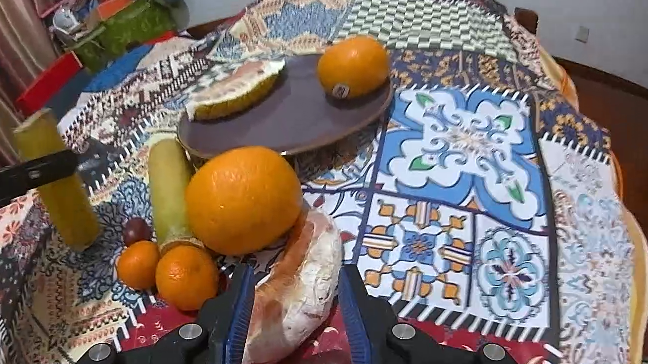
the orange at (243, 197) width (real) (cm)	6
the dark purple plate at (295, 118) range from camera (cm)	26
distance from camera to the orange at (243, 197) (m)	0.15
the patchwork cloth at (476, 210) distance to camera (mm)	166
